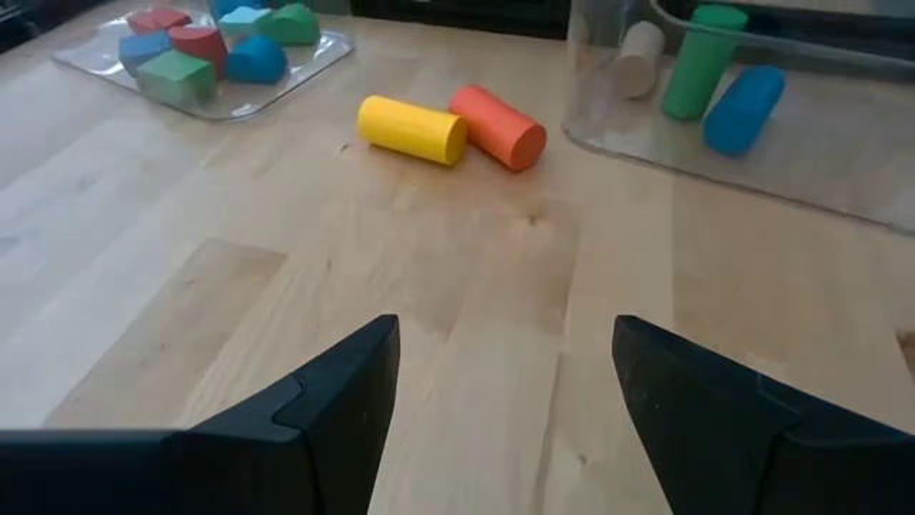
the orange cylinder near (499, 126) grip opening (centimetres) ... 3.0
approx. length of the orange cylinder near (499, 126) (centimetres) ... 6.6
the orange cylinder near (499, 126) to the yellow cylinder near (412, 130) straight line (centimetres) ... 5.1
